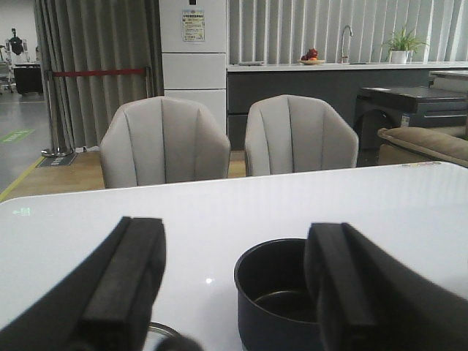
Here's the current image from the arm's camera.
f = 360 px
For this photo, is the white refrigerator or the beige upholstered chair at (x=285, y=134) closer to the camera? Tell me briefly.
The beige upholstered chair, by the look of it.
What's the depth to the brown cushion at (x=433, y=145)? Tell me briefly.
The depth is 157.4 cm.
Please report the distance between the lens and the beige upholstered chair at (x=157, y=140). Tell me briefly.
139.5 cm or so.
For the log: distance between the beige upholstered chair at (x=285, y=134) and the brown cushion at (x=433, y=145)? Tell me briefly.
approx 67.0 cm
